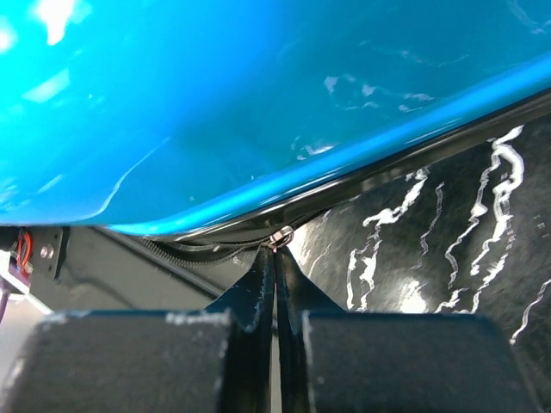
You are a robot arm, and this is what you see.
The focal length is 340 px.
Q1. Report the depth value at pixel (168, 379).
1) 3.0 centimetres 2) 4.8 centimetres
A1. 1)

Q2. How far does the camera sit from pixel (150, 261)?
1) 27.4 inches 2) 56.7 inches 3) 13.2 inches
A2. 3)

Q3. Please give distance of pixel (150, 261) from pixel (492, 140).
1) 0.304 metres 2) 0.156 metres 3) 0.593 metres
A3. 1)

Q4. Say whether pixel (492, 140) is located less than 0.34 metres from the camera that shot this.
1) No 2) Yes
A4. 2)

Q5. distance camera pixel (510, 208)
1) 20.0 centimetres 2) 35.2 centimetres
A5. 1)

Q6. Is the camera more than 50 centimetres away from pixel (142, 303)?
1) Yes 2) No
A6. 2)

